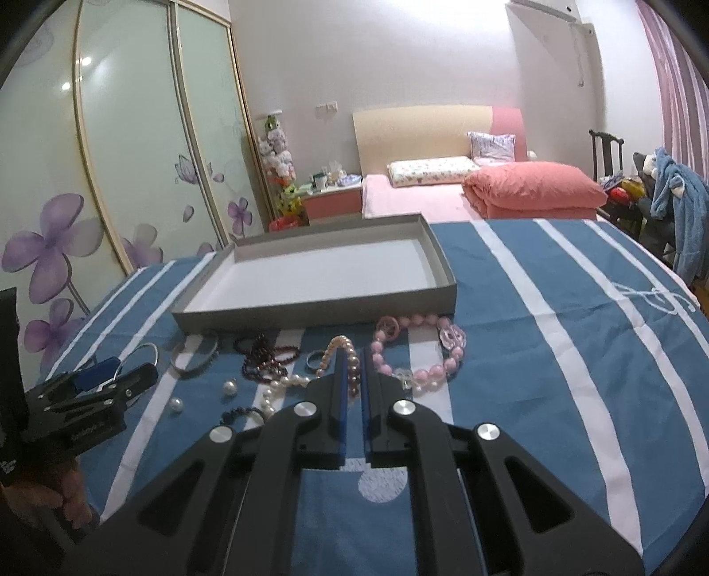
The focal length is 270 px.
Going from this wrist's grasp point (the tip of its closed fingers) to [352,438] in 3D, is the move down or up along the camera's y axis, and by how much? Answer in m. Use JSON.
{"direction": "down", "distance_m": 0.066}

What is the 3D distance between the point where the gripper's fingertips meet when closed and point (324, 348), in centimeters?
12.4

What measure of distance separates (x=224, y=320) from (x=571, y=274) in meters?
0.424

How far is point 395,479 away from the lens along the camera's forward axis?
0.138 m

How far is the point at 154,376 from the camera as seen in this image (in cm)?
16.2

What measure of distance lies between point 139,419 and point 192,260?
398mm

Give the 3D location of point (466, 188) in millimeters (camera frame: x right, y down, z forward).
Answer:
(651, -580, 1397)

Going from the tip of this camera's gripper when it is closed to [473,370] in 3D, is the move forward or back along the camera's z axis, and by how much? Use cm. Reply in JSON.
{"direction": "forward", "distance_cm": 6.7}

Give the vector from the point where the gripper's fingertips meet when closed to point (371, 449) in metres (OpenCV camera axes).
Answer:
(0.003, 0.004, -0.069)

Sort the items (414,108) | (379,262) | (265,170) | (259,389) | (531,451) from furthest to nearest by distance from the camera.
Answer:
(265,170) → (414,108) → (379,262) → (259,389) → (531,451)

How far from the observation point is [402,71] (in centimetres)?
163.5

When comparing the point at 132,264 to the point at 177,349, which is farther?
the point at 132,264

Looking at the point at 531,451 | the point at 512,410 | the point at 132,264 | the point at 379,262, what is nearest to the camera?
the point at 531,451

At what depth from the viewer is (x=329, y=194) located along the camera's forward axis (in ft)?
6.334

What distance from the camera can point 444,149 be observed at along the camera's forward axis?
6.271 feet

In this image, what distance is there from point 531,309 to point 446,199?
1354mm

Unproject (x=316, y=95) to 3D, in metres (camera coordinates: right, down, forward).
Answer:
(-0.300, -1.563, 1.790)

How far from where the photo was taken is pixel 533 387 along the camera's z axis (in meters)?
0.166

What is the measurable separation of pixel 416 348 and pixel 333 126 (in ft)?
7.227

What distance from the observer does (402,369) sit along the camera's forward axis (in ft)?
0.671

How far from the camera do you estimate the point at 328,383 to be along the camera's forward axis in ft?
0.293

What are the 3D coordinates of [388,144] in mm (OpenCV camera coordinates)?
(276, -1148, 1936)

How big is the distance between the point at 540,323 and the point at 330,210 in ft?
6.325

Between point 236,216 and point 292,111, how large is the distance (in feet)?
3.316

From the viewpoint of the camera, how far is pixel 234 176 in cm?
173.1

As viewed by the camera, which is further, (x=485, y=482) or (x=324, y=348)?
(x=324, y=348)

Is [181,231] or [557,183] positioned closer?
[557,183]
